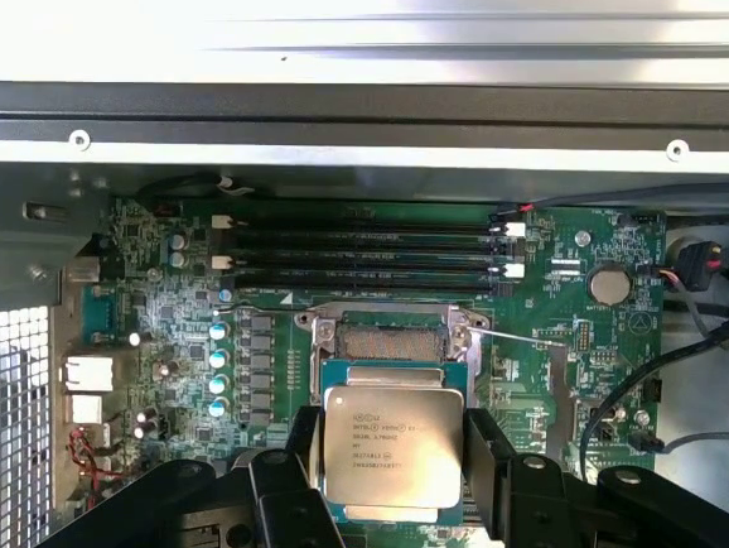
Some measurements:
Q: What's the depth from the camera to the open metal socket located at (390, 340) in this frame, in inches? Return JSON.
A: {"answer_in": 10.3}
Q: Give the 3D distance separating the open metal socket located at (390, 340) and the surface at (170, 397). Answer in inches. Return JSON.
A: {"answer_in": 4.9}
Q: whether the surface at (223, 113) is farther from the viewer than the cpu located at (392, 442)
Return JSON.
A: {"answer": false}
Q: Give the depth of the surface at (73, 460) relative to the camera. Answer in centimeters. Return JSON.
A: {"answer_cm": 24.9}
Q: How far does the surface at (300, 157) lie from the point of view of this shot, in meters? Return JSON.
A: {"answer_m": 0.115}
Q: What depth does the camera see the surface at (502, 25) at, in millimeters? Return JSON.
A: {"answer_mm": 286}
